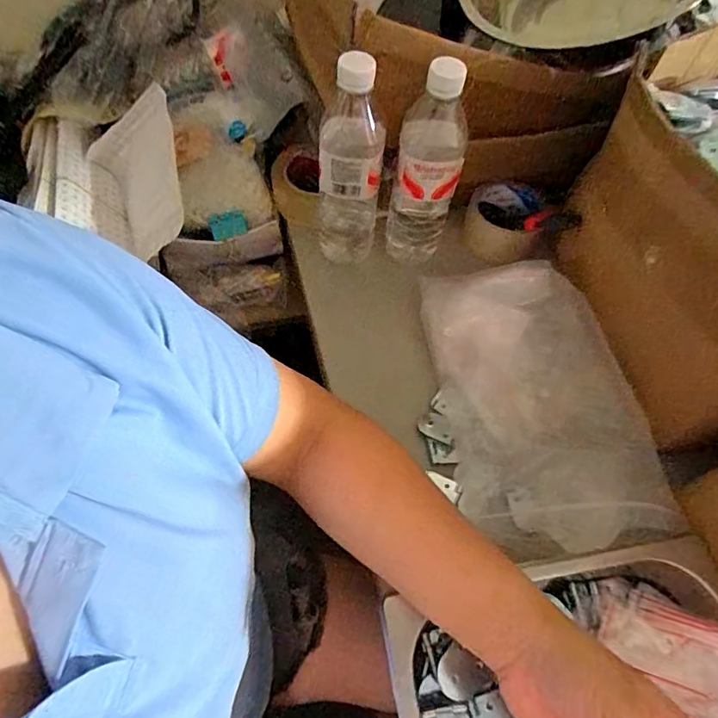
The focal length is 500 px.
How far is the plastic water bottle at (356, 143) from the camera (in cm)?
51.0
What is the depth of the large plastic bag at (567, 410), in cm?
48.1
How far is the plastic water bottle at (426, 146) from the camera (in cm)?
51.8
